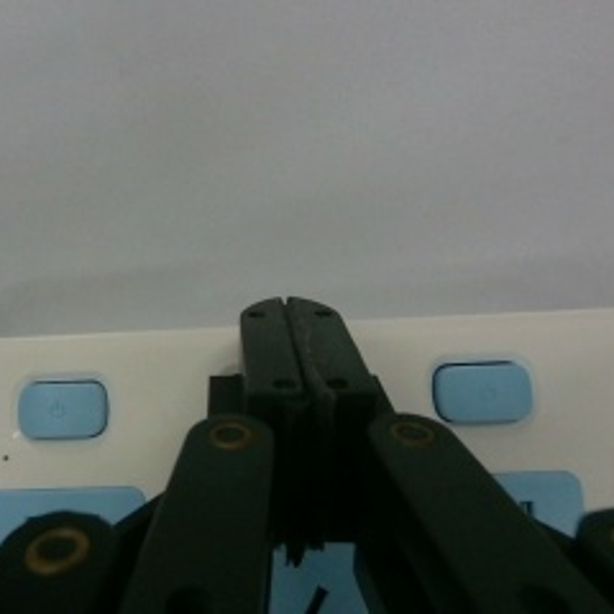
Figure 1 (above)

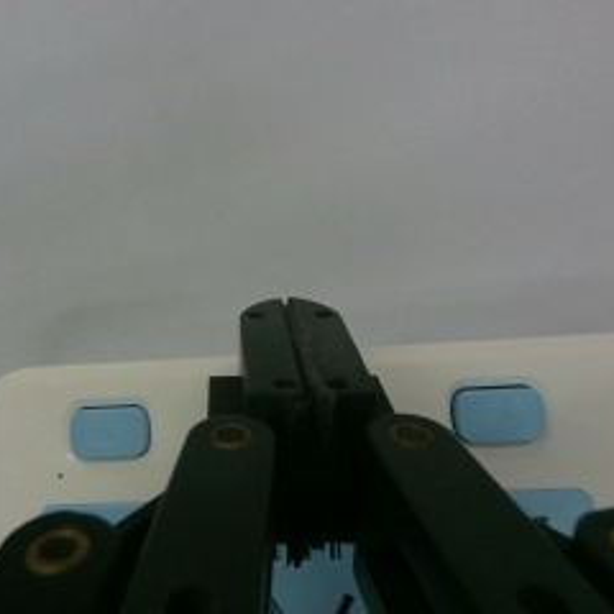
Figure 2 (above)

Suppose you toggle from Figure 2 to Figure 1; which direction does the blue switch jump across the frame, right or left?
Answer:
Right
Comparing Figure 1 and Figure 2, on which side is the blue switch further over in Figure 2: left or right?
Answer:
Left
